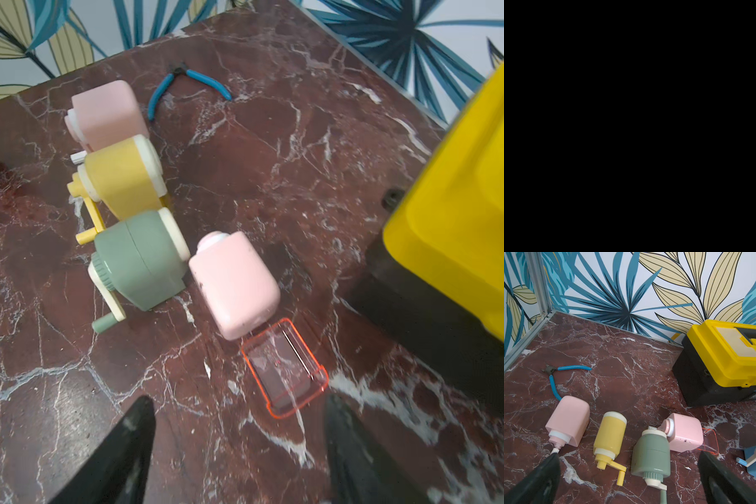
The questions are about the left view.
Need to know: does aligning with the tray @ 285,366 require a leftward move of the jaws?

No.

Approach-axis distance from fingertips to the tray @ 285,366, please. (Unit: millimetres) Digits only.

129

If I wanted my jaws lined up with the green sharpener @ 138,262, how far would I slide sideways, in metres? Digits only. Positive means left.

0.081

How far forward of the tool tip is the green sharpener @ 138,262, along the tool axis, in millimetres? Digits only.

134

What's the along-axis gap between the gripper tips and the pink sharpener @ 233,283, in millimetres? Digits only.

120

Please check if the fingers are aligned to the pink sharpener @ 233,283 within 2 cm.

No.

